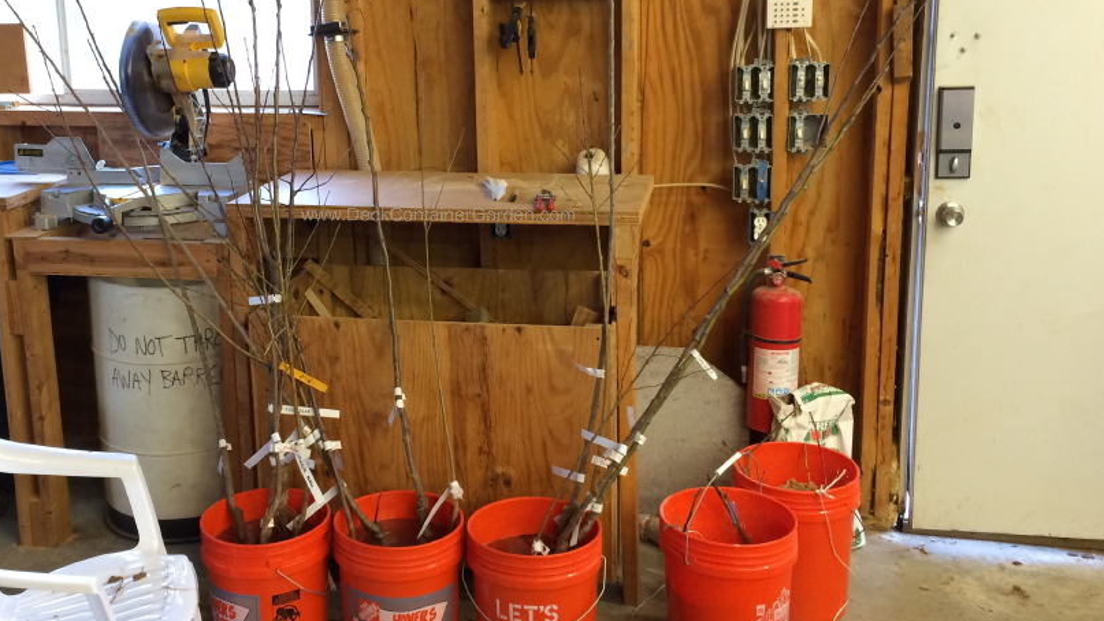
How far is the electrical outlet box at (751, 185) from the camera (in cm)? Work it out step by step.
Edge pixels: (755, 159), (755, 205)
True span: about 12.5 cm
Span in the image = 205 - 159 = 46 px
Focal length: about 1030 px
Depth = focal length * true span / span in the image = 1030 * 12.5 / 46 = 279.9 cm
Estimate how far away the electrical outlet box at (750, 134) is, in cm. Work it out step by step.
Edge pixels: (752, 111), (752, 153)
True span: about 11.1 cm
Span in the image = 153 - 111 = 42 px
Depth = focal length * true span / span in the image = 1030 * 11.1 / 42 = 272.2 cm
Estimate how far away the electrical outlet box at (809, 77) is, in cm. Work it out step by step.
Edge pixels: (809, 58), (809, 103)
True span: about 11.7 cm
Span in the image = 103 - 58 = 45 px
Depth = focal length * true span / span in the image = 1030 * 11.7 / 45 = 267.8 cm
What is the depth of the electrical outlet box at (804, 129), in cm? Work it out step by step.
Edge pixels: (804, 109), (804, 155)
True span: about 12.3 cm
Span in the image = 155 - 109 = 46 px
Depth = focal length * true span / span in the image = 1030 * 12.3 / 46 = 275.4 cm
